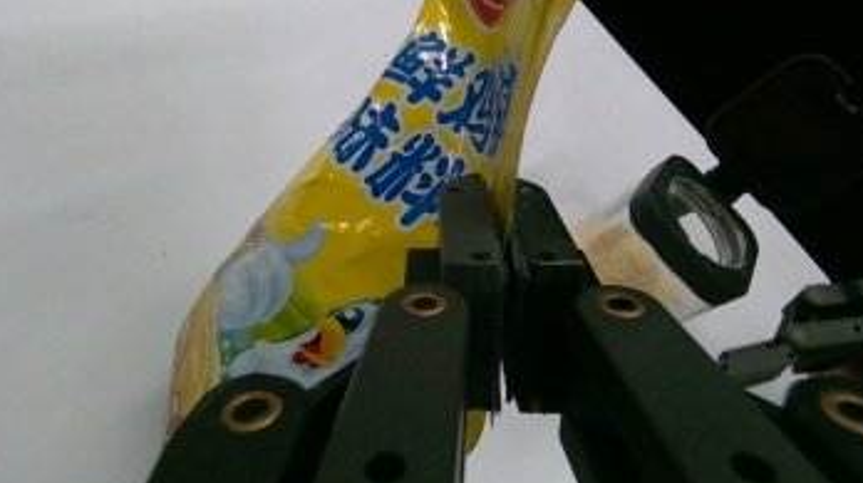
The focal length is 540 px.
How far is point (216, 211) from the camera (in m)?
0.236
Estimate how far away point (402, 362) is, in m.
0.063
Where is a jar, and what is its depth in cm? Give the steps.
Position in the image: (683, 241)
Endpoints: (630, 191), (712, 306)
Size in pixels = √((712 − 630)² + (306 − 191)²) = 141 px
Physical size ≈ 7.1 cm
Distance = focal length × physical size / size in pixels = 540 × 7.1 / 141 = 27.2 cm
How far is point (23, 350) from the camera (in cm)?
17.5
